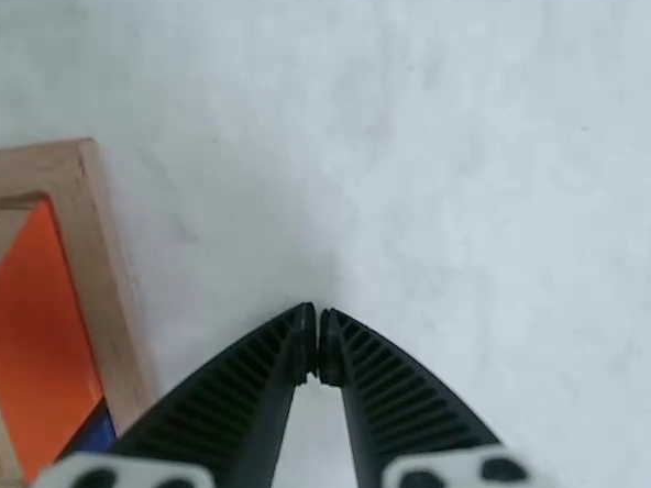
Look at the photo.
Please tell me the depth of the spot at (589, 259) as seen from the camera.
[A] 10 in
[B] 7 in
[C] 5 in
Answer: [C]
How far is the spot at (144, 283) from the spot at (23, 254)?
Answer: 1 in.
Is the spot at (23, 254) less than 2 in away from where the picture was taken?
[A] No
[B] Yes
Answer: [A]
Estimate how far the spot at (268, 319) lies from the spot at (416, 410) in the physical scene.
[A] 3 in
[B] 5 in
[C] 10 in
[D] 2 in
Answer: [D]
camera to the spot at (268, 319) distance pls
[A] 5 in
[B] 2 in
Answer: [A]
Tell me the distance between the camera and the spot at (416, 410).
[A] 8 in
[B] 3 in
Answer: [B]
